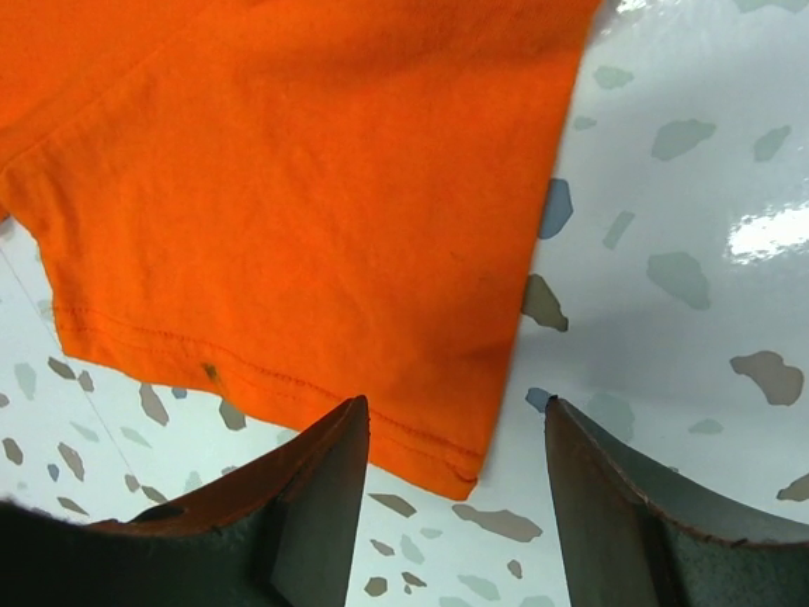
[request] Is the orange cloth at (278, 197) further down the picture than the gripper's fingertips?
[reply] No
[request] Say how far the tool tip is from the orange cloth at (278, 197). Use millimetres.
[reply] Roughly 82 millimetres
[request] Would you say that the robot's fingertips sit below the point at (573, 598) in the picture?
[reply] No
